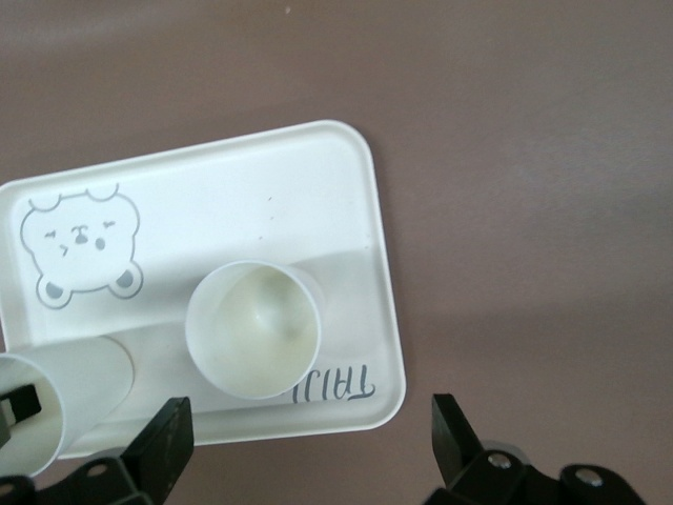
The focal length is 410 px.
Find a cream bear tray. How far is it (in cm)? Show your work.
Location: (108, 246)
Edge pixels: (173, 150), (217, 442)
Size in the image = sqrt((217 - 173)**2 + (442 - 150)**2) = 295 px
Actual size ~ 22.3 cm
Depth = focal length * actual size / size in the image = 410 * 22.3 / 295 = 31.0 cm
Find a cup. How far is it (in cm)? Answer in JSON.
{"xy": [253, 330], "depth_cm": 29.7}
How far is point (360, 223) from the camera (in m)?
0.293
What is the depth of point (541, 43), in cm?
27.6
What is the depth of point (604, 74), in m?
0.272
